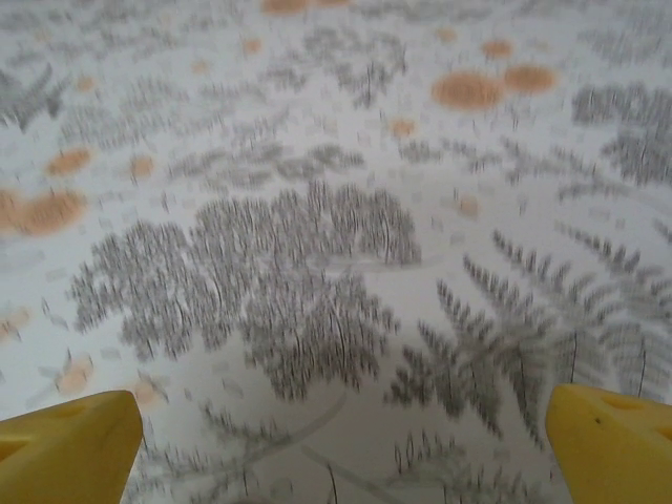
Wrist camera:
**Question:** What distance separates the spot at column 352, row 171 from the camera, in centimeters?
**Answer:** About 21.4 centimeters.

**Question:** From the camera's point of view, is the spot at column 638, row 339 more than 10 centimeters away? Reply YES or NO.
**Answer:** YES.

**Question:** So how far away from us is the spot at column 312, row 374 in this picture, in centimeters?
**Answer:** About 15.3 centimeters.

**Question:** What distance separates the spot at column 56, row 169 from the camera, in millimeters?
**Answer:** About 229 millimeters.

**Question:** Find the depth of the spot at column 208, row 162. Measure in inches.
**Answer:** About 8.9 inches.

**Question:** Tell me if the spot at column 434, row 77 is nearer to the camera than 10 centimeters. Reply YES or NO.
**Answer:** NO.

